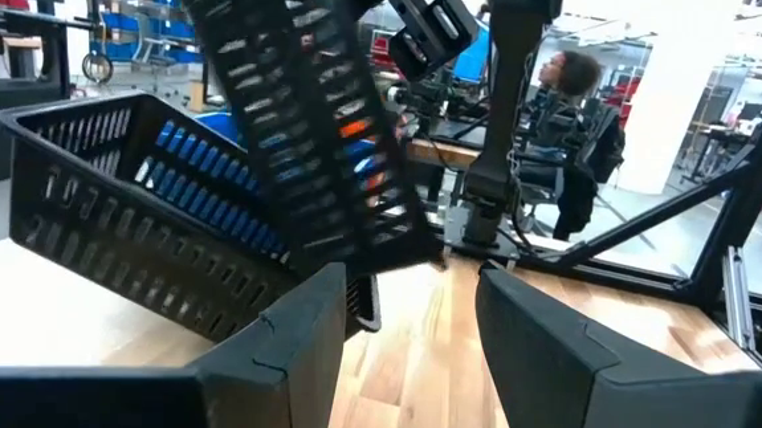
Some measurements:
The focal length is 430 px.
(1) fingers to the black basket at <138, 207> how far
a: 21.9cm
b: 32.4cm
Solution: a
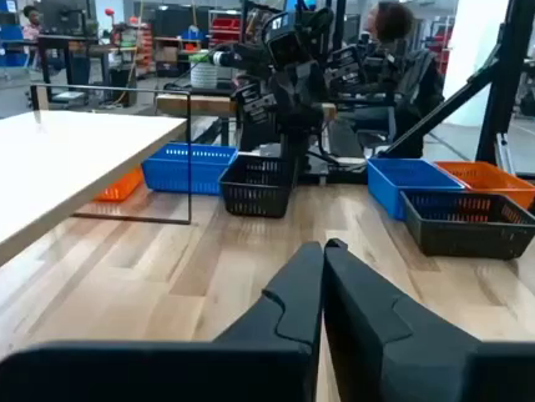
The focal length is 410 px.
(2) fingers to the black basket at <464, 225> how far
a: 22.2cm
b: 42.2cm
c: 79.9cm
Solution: b
